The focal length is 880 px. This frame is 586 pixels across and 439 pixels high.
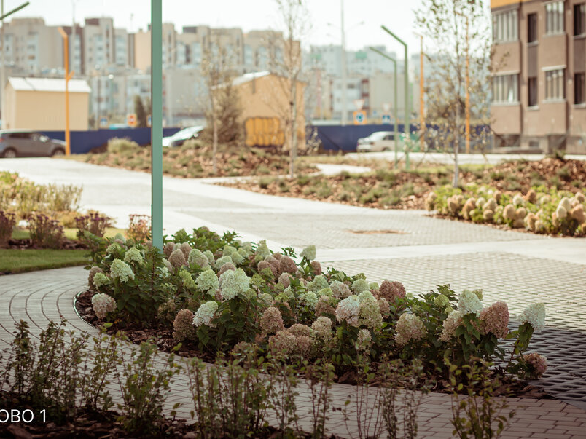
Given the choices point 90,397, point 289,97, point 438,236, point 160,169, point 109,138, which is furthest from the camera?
point 109,138

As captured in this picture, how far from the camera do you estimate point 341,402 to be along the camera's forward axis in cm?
538

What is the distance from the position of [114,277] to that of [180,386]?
2076 mm

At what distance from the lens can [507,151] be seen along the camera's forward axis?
154 feet

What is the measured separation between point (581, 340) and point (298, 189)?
19155 mm

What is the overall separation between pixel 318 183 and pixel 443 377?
66.8 ft

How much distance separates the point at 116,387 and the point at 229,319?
3.53 feet

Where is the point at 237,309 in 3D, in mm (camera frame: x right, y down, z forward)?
(-404, 649, 6380)

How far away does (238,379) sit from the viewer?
4.37m

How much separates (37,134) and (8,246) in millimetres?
40853

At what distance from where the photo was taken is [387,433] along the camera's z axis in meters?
4.68

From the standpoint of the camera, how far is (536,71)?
47141 millimetres

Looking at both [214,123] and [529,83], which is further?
[529,83]

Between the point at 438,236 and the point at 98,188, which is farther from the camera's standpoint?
the point at 98,188

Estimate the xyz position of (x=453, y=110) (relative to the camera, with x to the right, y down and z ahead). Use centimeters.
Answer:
(445, -303, 2453)

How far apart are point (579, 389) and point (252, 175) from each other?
27011 millimetres

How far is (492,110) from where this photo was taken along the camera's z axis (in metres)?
50.6

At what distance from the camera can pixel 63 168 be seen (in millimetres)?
36816

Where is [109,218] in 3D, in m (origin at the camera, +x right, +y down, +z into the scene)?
(-3.36, -0.03, 16.11)

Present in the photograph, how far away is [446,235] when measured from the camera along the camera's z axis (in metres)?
16.2

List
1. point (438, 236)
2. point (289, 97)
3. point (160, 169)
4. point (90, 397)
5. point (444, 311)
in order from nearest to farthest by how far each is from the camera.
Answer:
1. point (90, 397)
2. point (444, 311)
3. point (160, 169)
4. point (438, 236)
5. point (289, 97)

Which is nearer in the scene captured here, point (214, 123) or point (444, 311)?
point (444, 311)

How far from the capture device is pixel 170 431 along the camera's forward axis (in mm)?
4527
